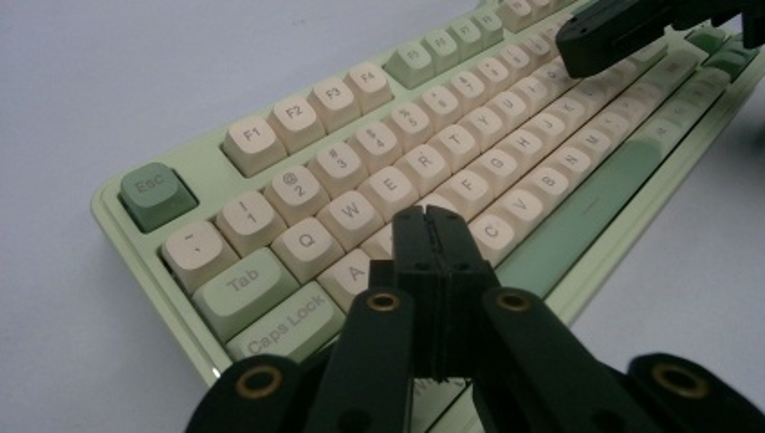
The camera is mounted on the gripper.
Operator: Looking at the picture, what's the actual width of the green Esc key?
Robot: 2.0 cm.
